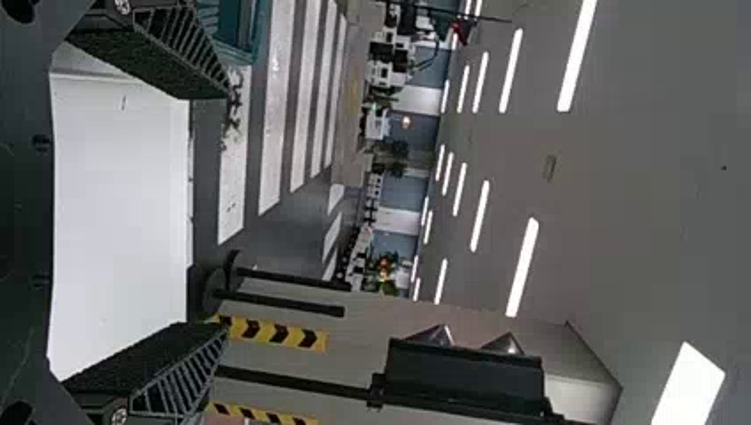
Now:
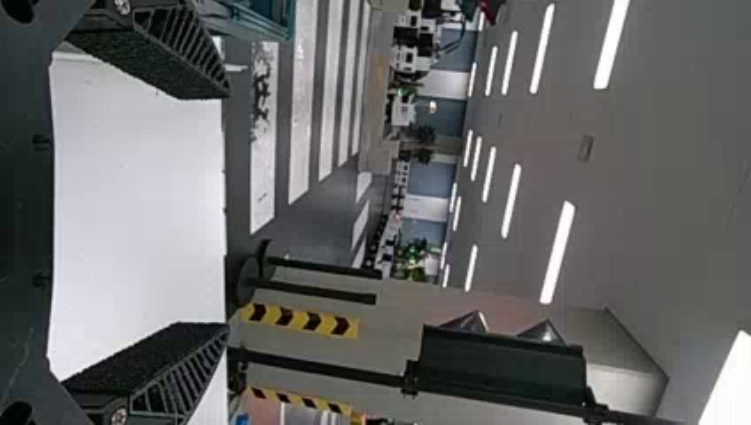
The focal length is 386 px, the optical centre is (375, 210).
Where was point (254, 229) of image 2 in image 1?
[221, 239]
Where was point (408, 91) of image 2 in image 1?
[382, 105]
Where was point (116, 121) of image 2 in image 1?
[79, 135]
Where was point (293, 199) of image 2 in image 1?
[263, 209]
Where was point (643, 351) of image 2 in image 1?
[600, 363]
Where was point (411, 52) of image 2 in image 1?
[386, 67]
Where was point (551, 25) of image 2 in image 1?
[519, 48]
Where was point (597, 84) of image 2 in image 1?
[561, 106]
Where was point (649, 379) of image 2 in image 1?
[604, 390]
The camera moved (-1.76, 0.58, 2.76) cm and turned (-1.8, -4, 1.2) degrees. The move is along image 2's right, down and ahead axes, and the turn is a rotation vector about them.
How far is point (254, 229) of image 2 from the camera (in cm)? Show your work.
In image 1: (221, 239)
Lens distortion: small
Without the rotation = (221, 239) rotated by (1.8, 4, -1.2) degrees = (252, 229)
Shift in x = 252 - 254 = -2 px, too small to triangulate
Depth ~ 263.1 cm
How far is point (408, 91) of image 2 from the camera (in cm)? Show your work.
In image 1: (382, 105)
Lens distortion: small
Without the rotation = (382, 105) rotated by (1.8, 4, -1.2) degrees = (407, 91)
Shift in x = 407 - 408 = -1 px, too small to triangulate
Depth ~ 918.6 cm
